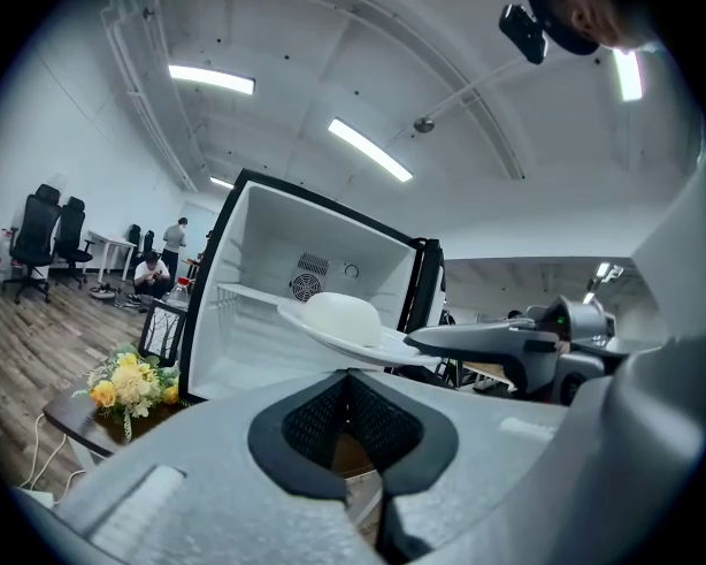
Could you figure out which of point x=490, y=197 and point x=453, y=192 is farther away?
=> point x=453, y=192
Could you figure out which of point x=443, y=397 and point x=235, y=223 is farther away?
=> point x=235, y=223
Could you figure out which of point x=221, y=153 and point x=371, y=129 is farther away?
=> point x=221, y=153
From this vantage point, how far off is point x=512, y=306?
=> about 3.52 m
